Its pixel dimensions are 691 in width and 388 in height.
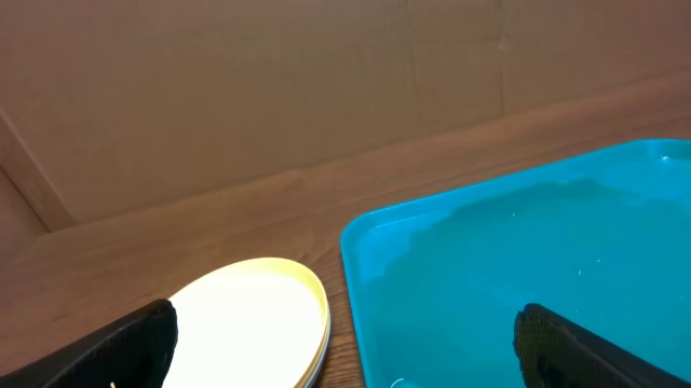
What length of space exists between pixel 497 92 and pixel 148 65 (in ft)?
1.85

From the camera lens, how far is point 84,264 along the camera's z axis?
19.62 inches

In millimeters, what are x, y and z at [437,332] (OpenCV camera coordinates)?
(70, 107, 271)

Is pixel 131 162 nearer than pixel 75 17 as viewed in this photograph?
No

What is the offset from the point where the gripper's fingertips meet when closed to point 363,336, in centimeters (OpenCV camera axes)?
(1.3, 7.6, 17.5)

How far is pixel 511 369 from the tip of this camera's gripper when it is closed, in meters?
0.20

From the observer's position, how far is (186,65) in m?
0.54

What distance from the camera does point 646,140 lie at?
0.41 m

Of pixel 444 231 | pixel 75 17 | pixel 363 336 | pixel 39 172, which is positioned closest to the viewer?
pixel 363 336

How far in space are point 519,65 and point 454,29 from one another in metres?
0.13

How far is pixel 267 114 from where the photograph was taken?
58.0cm

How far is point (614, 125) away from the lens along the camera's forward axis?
0.49 metres

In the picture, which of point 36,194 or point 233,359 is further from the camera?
point 36,194

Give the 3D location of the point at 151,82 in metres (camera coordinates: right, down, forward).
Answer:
(-0.304, -0.176, 0.540)

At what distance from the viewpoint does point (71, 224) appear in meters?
0.64

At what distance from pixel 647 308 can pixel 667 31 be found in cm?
58.3

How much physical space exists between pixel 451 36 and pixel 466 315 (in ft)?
1.47

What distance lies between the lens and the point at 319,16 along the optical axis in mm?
522

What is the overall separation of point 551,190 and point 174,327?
408 millimetres

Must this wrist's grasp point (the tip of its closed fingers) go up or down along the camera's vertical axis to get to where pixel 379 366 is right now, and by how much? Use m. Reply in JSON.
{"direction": "down", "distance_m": 0.093}

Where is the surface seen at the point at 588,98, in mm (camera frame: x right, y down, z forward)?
(409, -164, 588)

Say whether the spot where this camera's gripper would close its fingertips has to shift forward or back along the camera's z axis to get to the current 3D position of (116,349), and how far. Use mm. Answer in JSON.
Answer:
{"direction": "back", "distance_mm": 24}

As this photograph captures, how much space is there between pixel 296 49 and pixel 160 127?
258mm

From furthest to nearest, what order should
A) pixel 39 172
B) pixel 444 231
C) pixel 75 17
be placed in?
pixel 39 172 > pixel 75 17 > pixel 444 231

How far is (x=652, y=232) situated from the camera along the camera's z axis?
30.7cm

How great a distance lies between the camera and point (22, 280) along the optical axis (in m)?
0.50

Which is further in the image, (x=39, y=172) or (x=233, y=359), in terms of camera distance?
(x=39, y=172)
